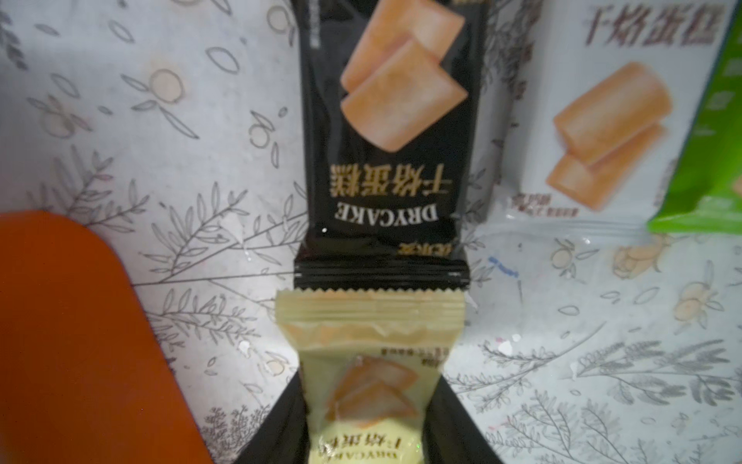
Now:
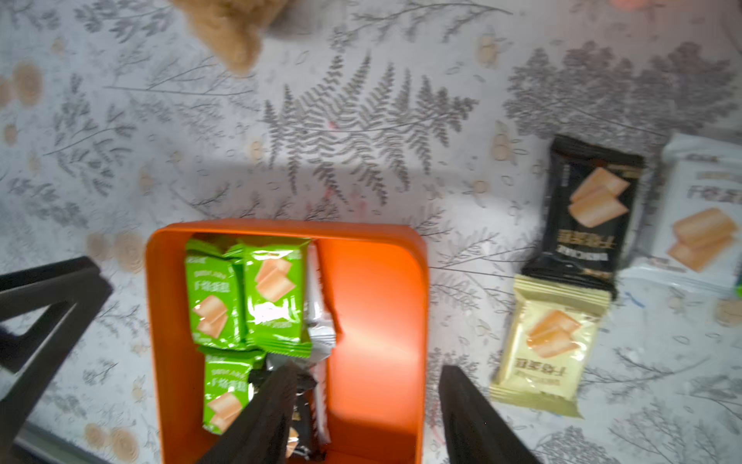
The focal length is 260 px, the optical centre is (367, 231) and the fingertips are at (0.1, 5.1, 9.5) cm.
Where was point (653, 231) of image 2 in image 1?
[523, 139]
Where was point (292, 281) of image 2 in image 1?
out of view
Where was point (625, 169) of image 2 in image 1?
out of view
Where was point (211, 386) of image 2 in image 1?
out of view
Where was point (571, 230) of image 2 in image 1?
[357, 164]
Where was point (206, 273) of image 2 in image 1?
out of view
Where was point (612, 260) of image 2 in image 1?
[449, 216]
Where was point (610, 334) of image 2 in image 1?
[472, 326]
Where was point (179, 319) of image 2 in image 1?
out of view
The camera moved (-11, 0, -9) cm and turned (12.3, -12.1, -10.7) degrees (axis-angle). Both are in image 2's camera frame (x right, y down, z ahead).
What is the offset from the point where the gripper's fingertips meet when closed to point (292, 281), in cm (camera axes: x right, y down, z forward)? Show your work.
Match in image 1: out of view, so can't triangulate
Depth by eye: about 17.8 cm
Right of the camera: about -5.1 cm
Down from the camera: about 3.2 cm
Offset = (right, down, depth) - fingertips = (-5.1, 3.2, 17.8) - (0.1, 5.1, 9.5) = (-5.2, -1.9, 8.3) cm
Is that point where the fingertips would close? no
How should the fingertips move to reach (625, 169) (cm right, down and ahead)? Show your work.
Match in image 1: out of view, so can't triangulate
Depth by eye: about 14.9 cm
Right of the camera: about 14.9 cm
Down from the camera: about -3.4 cm
Offset = (right, down, depth) - fingertips = (14.9, -3.4, 14.9) - (0.1, 5.1, 9.5) = (14.8, -8.5, 5.4) cm
Is that point where the fingertips would close? no
